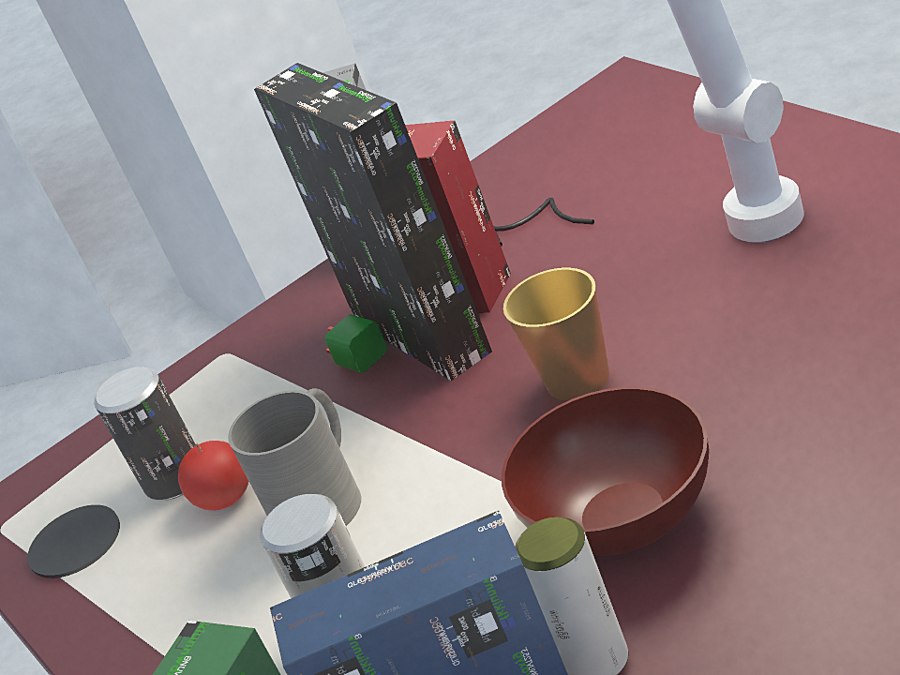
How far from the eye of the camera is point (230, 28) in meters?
2.59

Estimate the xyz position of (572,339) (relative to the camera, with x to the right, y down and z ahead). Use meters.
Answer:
(0.110, 0.002, 1.463)

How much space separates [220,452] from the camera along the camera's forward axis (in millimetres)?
1523

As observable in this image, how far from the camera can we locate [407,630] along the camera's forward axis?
1044 millimetres

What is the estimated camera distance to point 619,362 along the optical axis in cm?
153.7

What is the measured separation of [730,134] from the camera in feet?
5.11

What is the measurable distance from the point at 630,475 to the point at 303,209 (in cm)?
148.2

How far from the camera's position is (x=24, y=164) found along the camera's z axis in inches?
112.35

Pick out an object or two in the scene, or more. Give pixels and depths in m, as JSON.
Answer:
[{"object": "box", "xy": [375, 216], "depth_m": 1.505}, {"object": "mug", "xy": [297, 458], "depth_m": 1.415}]

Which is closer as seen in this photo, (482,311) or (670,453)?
(670,453)

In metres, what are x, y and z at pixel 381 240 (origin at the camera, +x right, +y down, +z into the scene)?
(-0.065, -0.091, 1.530)

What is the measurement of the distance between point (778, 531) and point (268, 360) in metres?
0.64

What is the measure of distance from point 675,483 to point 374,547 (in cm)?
27.2

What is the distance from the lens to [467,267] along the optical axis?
1.64 meters

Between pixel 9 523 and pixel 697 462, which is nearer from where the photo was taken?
pixel 697 462

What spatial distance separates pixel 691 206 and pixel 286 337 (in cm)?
45.4

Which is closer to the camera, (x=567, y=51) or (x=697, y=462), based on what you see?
(x=697, y=462)

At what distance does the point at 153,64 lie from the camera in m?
2.54
